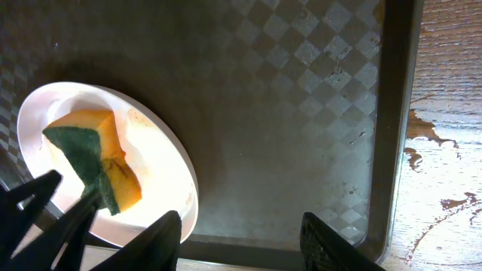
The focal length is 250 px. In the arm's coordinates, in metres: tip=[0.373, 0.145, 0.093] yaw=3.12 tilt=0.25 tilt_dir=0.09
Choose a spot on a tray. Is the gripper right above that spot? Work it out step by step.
Tray: at (251, 71)
Going straight down, the gripper lands at: (272, 124)
Error right in the image ~ -0.017 m
Error up in the image ~ 0.038 m
Image right, in the arm's axes = (cos(yaw), sin(yaw)) = (cos(3.12), sin(3.12)) = (-1.000, 0.022)
Image up, in the arm's axes = (-sin(yaw), cos(yaw)) = (-0.022, -1.000)
Move = error right * image right + error up * image up = -0.017 * (-1.000, 0.022) + 0.038 * (-0.022, -1.000) = (0.016, -0.038) m
New position = tip + move = (0.373, 0.145) + (0.016, -0.038) = (0.389, 0.107) m
Distance to move = sqrt(0.016**2 + (-0.038)**2) = 0.041 m
Lined up (within 0.02 m)? 0.041 >= 0.02, so no
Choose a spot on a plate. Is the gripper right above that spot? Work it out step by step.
Plate: at (158, 160)
Going straight down, the gripper lands at: (272, 124)
Error right in the image ~ -0.103 m
Error up in the image ~ -0.048 m
Image right, in the arm's axes = (cos(yaw), sin(yaw)) = (cos(3.12), sin(3.12)) = (-1.000, 0.022)
Image up, in the arm's axes = (-sin(yaw), cos(yaw)) = (-0.022, -1.000)
Move = error right * image right + error up * image up = -0.103 * (-1.000, 0.022) + (-0.048) * (-0.022, -1.000) = (0.104, 0.046) m
New position = tip + move = (0.373, 0.145) + (0.104, 0.046) = (0.477, 0.191) m
Distance to move = sqrt(0.104**2 + 0.046**2) = 0.114 m
Lined up (within 0.02 m)? 0.114 >= 0.02, so no
